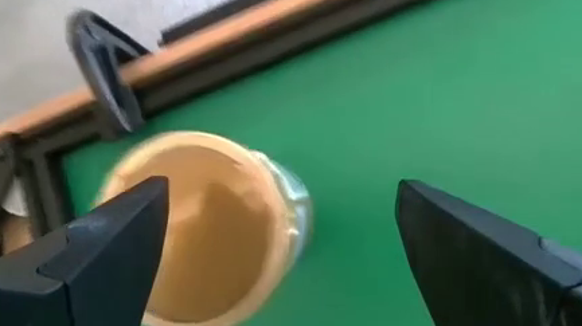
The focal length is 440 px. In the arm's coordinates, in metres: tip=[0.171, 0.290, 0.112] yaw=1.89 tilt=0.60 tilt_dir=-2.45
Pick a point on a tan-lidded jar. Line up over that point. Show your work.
Tan-lidded jar: at (203, 294)
Going straight down, the gripper lands at: (318, 209)
Error right in the picture ≈ -0.026 m
Error up in the picture ≈ -0.026 m
Picture right, in the arm's axes = (cos(yaw), sin(yaw)) = (cos(1.89), sin(1.89)) = (-0.314, 0.949)
Picture up, in the arm's axes = (-sin(yaw), cos(yaw)) = (-0.949, -0.314)
Move = error right × picture right + error up × picture up = -0.026 × (-0.314, 0.949) + (-0.026) × (-0.949, -0.314) = (0.033, -0.017) m
New position = tip + move = (0.171, 0.290) + (0.033, -0.017) = (0.204, 0.273) m
Distance to move = √(0.033² + (-0.017)²) = 0.037 m
Lined up before moving (within 0.02 m)? 0.037 ≥ 0.02, so no
